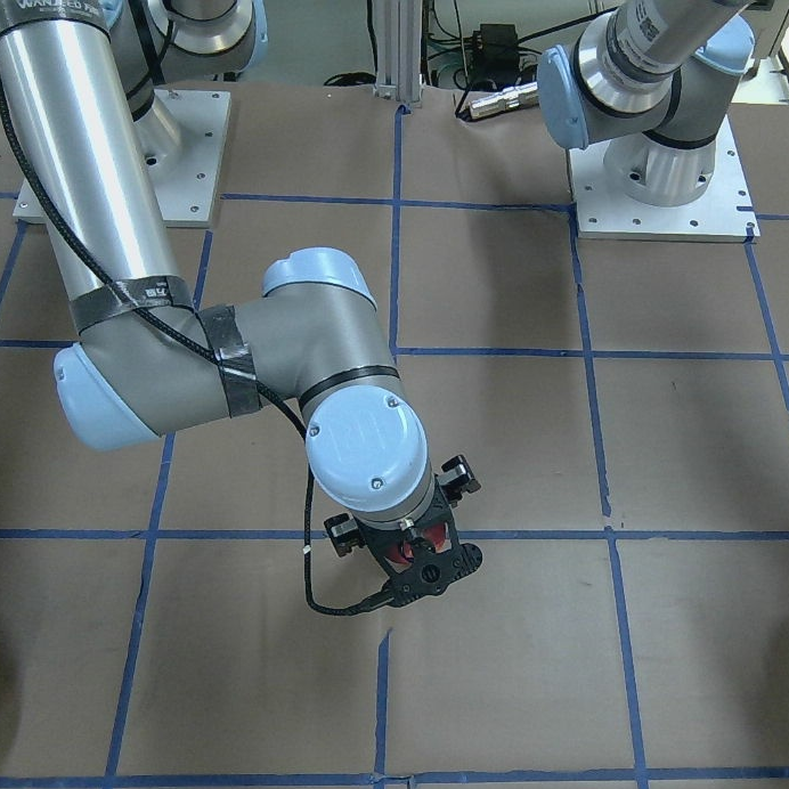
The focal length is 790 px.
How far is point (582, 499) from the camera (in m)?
0.882
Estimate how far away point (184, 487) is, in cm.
86.7
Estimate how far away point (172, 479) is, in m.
0.874
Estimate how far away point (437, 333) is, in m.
0.987
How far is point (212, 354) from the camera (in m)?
0.530
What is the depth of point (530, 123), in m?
1.167
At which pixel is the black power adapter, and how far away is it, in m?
(494, 54), 2.234 m
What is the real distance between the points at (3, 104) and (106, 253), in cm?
12.8
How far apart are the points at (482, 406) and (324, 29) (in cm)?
182.4
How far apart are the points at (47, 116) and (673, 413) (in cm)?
70.4
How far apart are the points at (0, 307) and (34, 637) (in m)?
0.432
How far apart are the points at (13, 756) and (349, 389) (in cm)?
51.4
